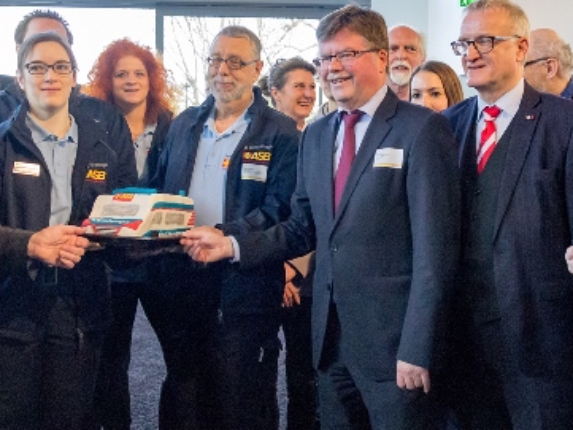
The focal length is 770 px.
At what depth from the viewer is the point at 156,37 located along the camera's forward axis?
9802 millimetres

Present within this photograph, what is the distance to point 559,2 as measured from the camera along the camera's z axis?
695cm

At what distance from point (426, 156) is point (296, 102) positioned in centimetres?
213

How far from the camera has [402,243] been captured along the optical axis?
7.47ft

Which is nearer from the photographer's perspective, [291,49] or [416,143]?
[416,143]

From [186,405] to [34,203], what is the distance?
3.33ft

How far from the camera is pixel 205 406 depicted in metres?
3.07

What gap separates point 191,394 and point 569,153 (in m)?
1.77

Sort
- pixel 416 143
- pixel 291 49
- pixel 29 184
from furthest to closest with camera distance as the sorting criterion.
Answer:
1. pixel 291 49
2. pixel 29 184
3. pixel 416 143

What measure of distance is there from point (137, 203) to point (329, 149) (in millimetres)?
681

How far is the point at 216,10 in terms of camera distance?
9.81 metres

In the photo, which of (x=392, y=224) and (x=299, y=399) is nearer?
(x=392, y=224)

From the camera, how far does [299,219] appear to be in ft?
9.10

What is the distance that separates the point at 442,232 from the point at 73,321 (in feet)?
4.49

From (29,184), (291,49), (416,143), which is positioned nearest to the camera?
(416,143)

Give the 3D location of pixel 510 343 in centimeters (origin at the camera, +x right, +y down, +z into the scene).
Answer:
(65, 37, 220)

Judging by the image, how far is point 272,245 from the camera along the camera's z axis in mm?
2733

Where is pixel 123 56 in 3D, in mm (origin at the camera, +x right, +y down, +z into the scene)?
(-760, -741, 3597)

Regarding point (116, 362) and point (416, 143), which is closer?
point (416, 143)

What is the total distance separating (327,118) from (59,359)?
1.27 m

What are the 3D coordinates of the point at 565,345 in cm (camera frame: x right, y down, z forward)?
(82, 38, 221)

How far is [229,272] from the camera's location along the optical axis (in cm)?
289

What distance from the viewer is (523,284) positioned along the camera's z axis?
2.19 meters
